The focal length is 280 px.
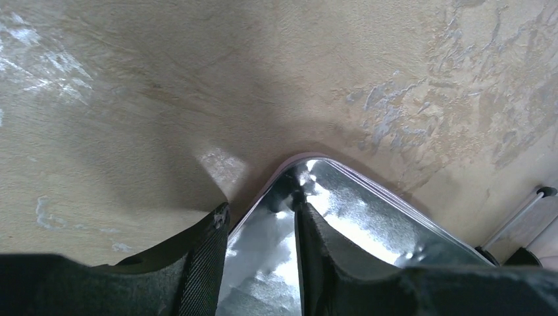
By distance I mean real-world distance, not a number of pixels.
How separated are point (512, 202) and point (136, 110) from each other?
14.91 inches

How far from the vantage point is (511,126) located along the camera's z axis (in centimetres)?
22.3

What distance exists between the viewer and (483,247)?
34.3cm

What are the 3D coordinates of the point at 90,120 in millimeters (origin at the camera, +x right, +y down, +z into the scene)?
(-70, -15, 102)

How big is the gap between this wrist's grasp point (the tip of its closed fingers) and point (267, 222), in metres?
0.02

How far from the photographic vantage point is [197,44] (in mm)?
102

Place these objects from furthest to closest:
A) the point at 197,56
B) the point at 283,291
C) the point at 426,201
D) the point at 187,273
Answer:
the point at 426,201, the point at 283,291, the point at 197,56, the point at 187,273

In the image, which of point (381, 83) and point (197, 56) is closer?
point (197, 56)

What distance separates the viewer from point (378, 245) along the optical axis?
21.2 cm

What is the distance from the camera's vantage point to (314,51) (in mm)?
122

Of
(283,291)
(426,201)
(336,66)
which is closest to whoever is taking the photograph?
(336,66)

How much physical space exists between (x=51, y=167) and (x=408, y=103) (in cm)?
17.2

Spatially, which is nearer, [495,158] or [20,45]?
[20,45]

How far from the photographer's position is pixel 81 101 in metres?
0.10

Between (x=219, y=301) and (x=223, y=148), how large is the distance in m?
0.11

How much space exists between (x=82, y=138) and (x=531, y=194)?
0.42m

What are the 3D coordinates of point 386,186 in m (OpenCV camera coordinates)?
(0.072, 0.018, 0.197)

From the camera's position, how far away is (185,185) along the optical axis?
0.13 m

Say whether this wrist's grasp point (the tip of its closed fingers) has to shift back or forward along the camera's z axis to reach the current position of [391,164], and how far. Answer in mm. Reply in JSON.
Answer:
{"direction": "forward", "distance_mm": 38}

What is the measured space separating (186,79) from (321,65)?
59mm

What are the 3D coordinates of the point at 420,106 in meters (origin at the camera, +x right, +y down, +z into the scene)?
(0.081, -0.032, 0.167)

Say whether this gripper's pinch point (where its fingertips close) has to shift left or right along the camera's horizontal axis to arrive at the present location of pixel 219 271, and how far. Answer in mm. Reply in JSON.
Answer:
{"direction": "left", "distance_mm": 18}

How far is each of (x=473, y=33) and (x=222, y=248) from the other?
0.17m

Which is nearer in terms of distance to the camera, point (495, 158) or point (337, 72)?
point (337, 72)

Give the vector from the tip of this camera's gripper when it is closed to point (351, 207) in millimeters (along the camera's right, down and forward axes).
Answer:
(51, 5, 32)

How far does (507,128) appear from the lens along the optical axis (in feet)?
0.73

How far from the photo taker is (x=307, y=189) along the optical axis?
16.1cm
